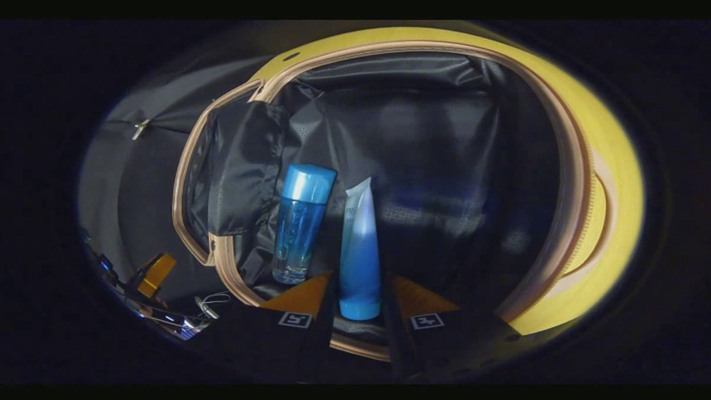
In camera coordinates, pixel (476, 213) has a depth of 12.2cm.
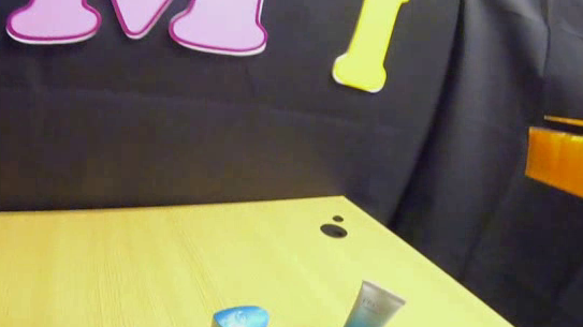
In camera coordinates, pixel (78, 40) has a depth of 35.6cm.
